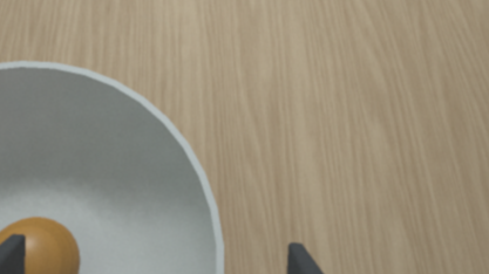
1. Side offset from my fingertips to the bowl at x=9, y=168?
8.1 cm left
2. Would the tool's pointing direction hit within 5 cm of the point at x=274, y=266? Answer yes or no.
No
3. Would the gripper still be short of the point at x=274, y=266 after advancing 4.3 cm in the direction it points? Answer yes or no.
Yes
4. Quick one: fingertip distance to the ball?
5.6 cm
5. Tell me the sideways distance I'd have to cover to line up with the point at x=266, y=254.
4.8 cm right
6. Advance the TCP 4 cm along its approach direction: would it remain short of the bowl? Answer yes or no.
Yes
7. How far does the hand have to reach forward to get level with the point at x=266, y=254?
7.3 cm
